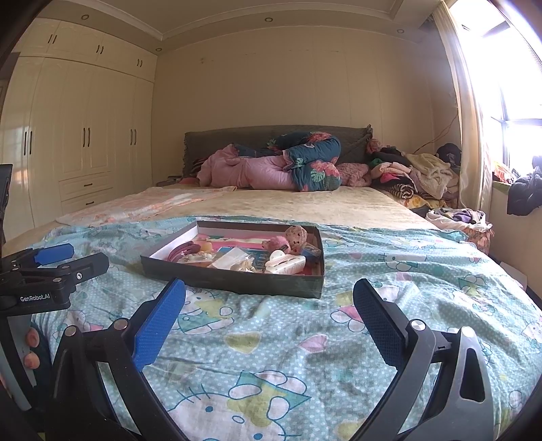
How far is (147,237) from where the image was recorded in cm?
48.1

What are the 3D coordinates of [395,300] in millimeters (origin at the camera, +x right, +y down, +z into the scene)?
(173, 106, 232)

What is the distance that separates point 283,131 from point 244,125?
20.29 inches

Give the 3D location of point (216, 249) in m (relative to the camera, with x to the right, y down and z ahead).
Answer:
(-0.109, 0.057, 0.426)

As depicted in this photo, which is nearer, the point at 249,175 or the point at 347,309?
the point at 347,309

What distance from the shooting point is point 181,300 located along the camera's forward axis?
10.4 cm

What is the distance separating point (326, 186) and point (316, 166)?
14.6cm

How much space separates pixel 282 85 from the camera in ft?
6.854

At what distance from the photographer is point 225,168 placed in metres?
1.548

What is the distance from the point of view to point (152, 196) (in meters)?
1.232

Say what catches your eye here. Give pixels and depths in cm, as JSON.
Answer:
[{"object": "shallow dark box", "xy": [233, 282], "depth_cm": 28.2}]

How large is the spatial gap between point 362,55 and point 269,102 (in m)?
1.389

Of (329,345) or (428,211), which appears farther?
(428,211)

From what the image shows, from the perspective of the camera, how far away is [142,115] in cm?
230.3

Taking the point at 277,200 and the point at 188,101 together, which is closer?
the point at 277,200

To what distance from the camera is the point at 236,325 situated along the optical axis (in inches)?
8.43

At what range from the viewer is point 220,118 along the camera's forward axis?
2331mm

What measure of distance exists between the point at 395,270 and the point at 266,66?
266.1 cm
